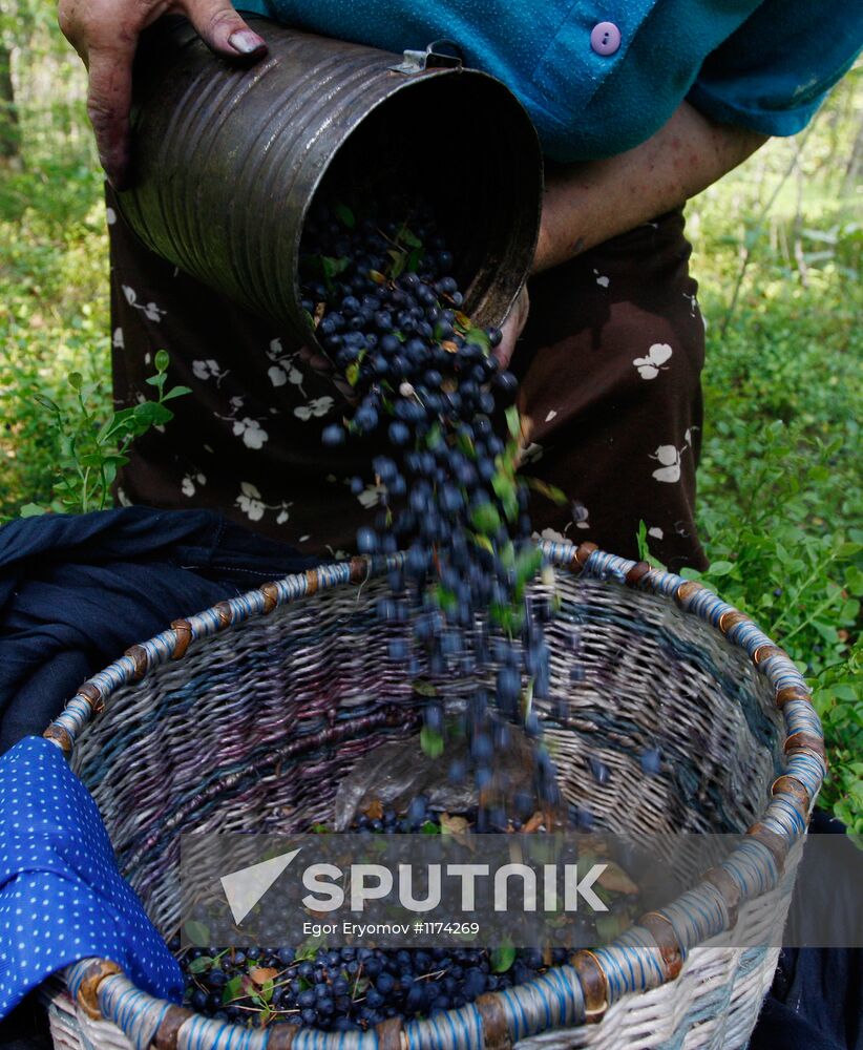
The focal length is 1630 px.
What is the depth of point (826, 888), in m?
1.103
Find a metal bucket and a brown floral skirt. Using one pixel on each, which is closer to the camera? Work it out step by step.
Metal bucket: at (296, 134), depth ≈ 95.7 cm
Brown floral skirt: at (561, 362), depth ≈ 124.4 cm
Comparison: 95.7 < 124.4
Closer: metal bucket
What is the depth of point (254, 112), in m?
0.988
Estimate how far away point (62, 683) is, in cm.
106.3
